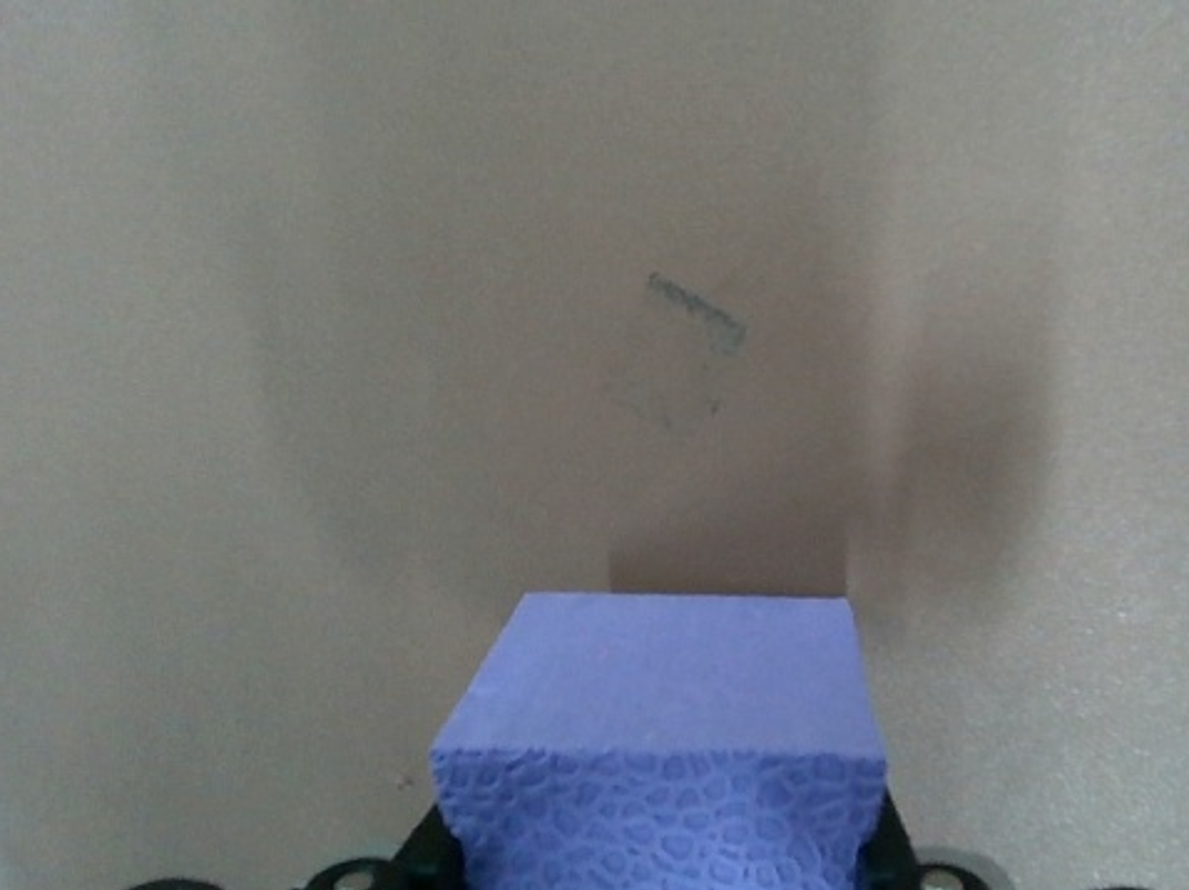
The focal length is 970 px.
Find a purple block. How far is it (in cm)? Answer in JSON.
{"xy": [662, 766], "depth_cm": 12.5}
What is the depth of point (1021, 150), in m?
0.15
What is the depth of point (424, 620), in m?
0.20
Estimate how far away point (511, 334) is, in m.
0.18
